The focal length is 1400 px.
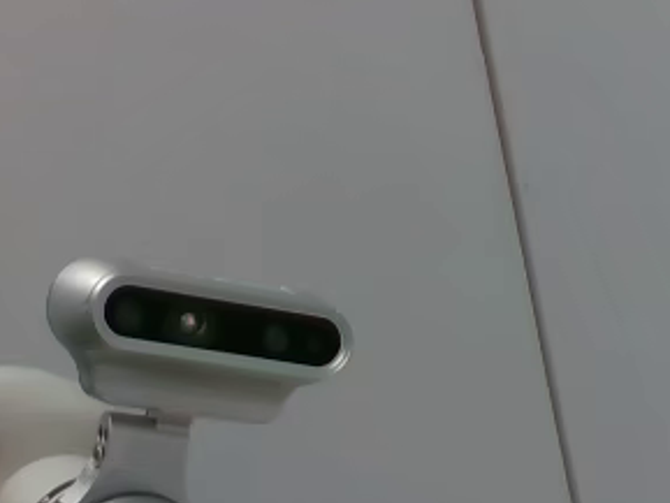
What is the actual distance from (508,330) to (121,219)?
0.244 metres

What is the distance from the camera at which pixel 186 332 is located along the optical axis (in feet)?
1.720

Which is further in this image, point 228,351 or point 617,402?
point 617,402

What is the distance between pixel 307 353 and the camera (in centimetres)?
55.3

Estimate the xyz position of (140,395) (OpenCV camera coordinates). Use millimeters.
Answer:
(-75, 55, 535)

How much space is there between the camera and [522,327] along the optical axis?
0.859 metres

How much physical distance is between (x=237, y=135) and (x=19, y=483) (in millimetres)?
308

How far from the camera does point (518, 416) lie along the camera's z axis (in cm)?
86.2

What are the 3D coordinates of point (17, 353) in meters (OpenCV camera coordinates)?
(-0.185, 0.059, 0.811)

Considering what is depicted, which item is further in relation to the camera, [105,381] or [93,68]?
[93,68]

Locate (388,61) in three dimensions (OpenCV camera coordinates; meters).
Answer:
(0.031, -0.112, 0.837)

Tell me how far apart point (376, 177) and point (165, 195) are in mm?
126

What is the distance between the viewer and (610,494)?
87.6 cm

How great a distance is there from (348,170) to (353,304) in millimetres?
80

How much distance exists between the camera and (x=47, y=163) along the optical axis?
0.809 meters

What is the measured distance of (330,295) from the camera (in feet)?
2.752

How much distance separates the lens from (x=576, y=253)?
861mm

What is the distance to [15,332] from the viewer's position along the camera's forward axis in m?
0.810

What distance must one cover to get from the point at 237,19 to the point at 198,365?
34.3 cm

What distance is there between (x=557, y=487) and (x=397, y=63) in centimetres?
27.8
